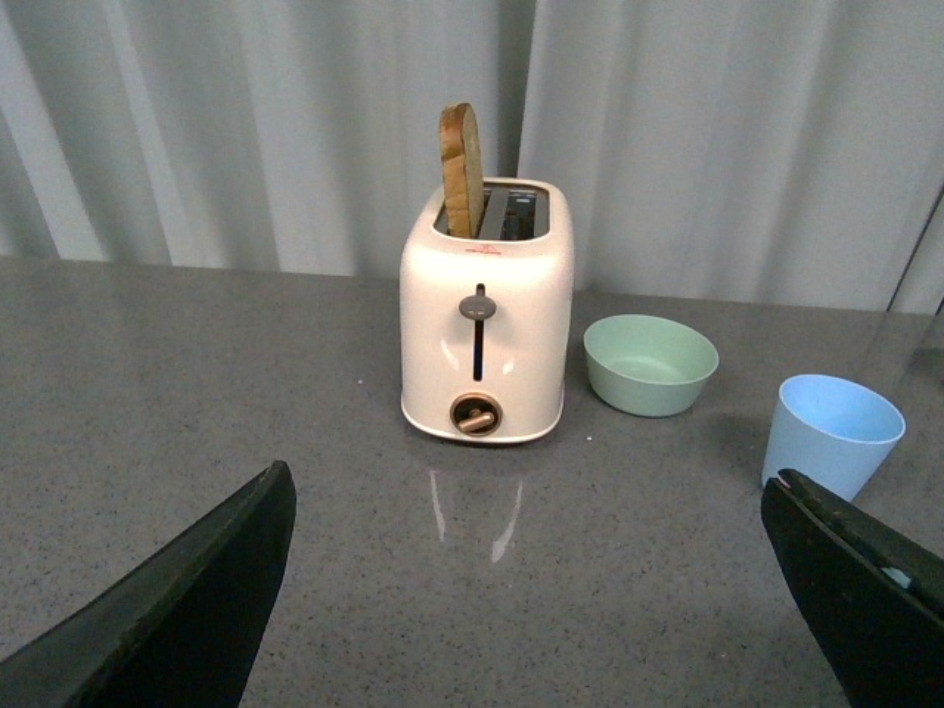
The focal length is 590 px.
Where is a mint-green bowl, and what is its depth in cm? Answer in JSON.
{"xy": [651, 365], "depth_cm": 58.8}
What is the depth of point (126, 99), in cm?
66.0
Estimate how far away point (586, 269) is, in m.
0.74
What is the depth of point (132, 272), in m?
0.77
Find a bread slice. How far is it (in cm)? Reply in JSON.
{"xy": [460, 151], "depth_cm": 42.3}
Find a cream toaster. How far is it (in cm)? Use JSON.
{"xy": [487, 298], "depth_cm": 38.3}
